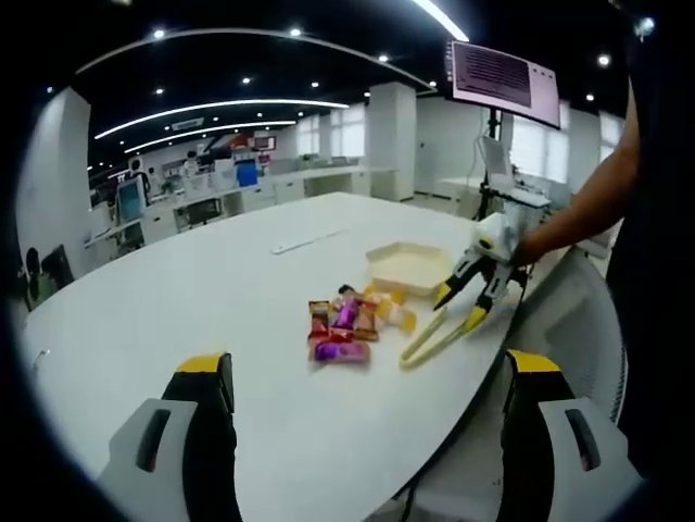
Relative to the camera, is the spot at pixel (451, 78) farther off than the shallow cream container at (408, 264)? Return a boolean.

True

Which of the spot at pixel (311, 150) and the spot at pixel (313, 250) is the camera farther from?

The spot at pixel (311, 150)

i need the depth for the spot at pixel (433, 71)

3.13 metres

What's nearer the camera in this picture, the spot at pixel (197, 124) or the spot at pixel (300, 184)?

The spot at pixel (300, 184)

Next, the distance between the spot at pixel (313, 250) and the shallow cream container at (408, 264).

0.27 metres

